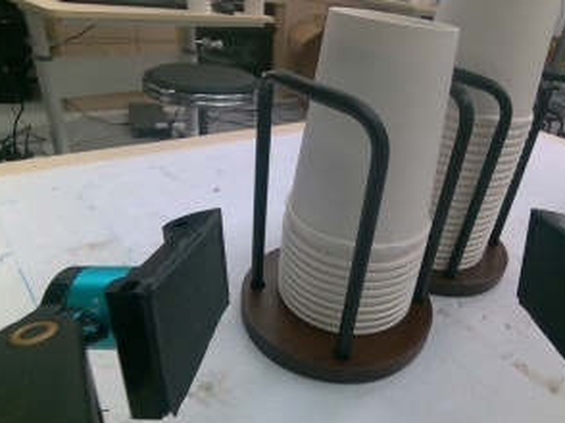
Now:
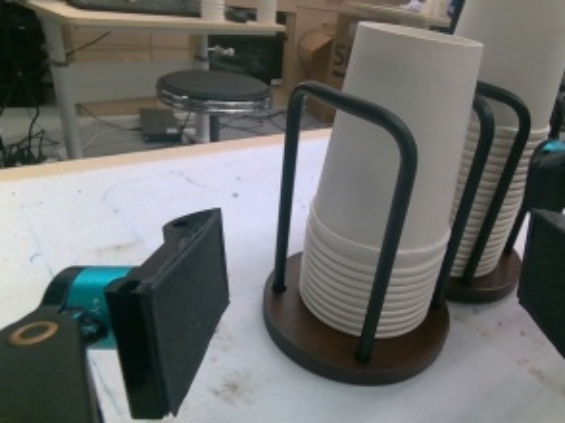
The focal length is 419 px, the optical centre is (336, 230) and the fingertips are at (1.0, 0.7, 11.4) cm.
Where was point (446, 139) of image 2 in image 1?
[424, 128]
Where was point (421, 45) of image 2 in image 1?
[394, 30]
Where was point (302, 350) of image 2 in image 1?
[280, 349]
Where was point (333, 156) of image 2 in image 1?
[307, 148]
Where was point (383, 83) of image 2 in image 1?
[356, 71]
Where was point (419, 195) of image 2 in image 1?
[396, 187]
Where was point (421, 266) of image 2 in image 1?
[402, 260]
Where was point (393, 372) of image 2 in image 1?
[373, 369]
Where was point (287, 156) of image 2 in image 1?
[259, 148]
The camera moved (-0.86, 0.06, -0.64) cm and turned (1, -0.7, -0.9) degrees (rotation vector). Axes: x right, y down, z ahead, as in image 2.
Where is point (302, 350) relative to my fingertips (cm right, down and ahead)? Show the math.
In image 1: (280, 349)
Lens distortion: small
With the camera's turn undone = (280, 349) rotated by (-1, 0.7, 0.9) degrees = (283, 356)
Disparity in x = 283 - 302 = -19 px
Pixels from centre = 283 - 336 = -53 px
Depth = (focal length * move right - pixels from centre * move ahead) / disparity = (419 * (-0.86) - (-53) * (-0.64)) / (-19) = (-360.34 - 33.92) / (-19) = -394.26 / (-19) = 20.8 cm
Right of the camera = (x - centre x) * depth / focal length = (302 - 336) * 20.8 / 419 = -1.7 cm
Down from the camera = (y - centre y) * depth / focal length = (350 - 230) * 20.8 / 419 = 6.0 cm
Offset = (right, down, depth) - fingertips = (-1.7, 6.0, 20.8) - (1.0, 0.7, 11.4) = (-2.7, 5.3, 9.4) cm
Between the fingers? no
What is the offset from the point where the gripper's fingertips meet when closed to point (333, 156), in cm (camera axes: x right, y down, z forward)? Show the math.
In image 1: (307, 148)
Lens distortion: small
With the camera's turn undone = (307, 148) rotated by (-1, 0.7, 0.9) degrees = (313, 155)
Disparity in x = 313 - 333 = -20 px
Pixels from centre = 313 - 336 = -23 px
Depth = (focal length * move right - pixels from centre * move ahead) / disparity = (419 * (-0.86) - (-23) * (-0.64)) / (-20) = (-360.34 - 14.72) / (-20) = -375.06 / (-20) = 18.8 cm
Right of the camera = (x - centre x) * depth / focal length = (333 - 336) * 18.8 / 419 = -0.1 cm
Down from the camera = (y - centre y) * depth / focal length = (156 - 230) * 18.8 / 419 = -3.3 cm
Offset = (right, down, depth) - fingertips = (-0.1, -3.3, 18.8) - (1.0, 0.7, 11.4) = (-1.1, -4.0, 7.4) cm
Between the fingers? no
